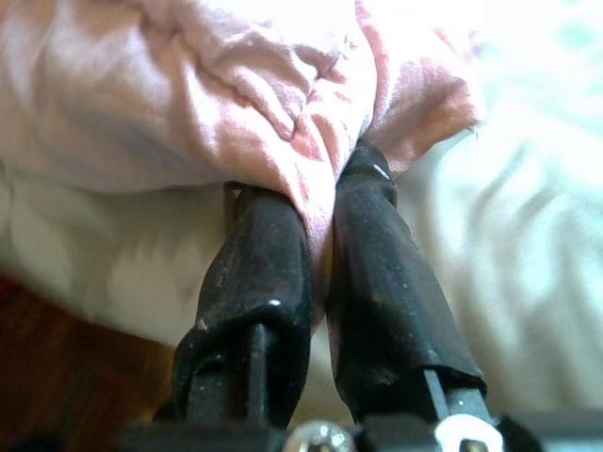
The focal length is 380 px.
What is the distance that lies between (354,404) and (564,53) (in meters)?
0.156

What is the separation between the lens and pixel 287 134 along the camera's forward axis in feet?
0.240

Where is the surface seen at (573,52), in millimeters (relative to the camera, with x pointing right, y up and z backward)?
(107, 67, -146)

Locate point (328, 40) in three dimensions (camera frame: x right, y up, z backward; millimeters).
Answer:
(6, 39, -80)

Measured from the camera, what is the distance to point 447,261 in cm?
12.5

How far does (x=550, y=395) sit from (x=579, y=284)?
3.7cm

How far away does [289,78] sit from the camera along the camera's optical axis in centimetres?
7.6

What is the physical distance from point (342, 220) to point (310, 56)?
36mm

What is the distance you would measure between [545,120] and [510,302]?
0.225 ft

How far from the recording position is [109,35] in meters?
0.081

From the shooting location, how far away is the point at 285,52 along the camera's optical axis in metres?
0.073

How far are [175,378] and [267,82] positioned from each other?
5.8cm

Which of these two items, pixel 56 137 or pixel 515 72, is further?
pixel 515 72

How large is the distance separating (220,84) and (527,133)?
0.114m

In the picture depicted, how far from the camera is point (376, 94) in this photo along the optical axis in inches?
3.68

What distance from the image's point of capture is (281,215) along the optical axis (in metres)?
0.063

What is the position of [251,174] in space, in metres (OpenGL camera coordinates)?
(-0.009, 0.009, -0.070)

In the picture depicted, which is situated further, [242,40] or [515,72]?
[515,72]

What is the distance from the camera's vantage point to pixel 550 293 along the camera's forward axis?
12.3cm

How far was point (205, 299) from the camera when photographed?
0.211ft

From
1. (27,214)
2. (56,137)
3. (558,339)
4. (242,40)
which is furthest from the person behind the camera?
(27,214)

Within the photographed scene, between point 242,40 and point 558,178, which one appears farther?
point 558,178

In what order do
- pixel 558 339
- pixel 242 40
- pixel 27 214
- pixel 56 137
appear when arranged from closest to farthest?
pixel 242 40
pixel 56 137
pixel 558 339
pixel 27 214
